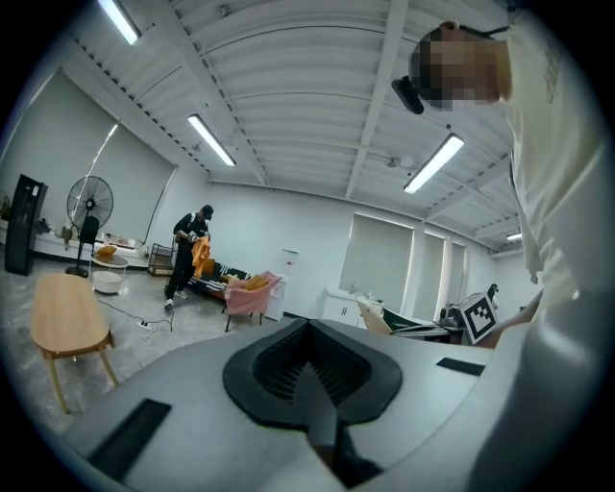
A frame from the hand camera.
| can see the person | YES |
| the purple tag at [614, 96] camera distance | Not in frame |
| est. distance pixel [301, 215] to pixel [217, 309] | 2.52 m |
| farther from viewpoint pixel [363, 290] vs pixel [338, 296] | Pixel [363, 290] |
